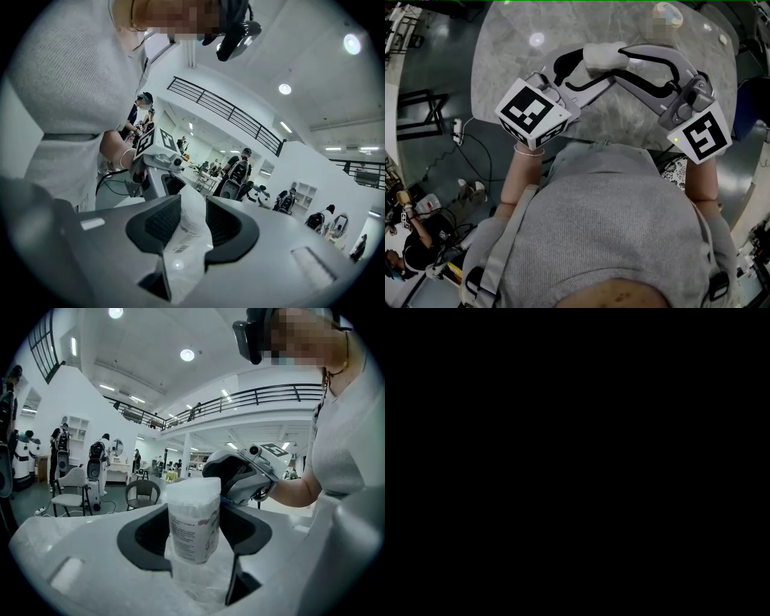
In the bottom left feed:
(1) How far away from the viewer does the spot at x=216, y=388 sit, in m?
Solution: 4.640m
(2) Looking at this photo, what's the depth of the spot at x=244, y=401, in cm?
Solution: 258.1cm
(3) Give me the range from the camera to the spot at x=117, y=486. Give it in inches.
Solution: 94.3in
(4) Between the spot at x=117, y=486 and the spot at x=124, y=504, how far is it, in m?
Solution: 1.237m
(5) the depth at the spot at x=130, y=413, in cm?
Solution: 387.8cm
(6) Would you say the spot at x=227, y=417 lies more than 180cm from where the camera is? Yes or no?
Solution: yes
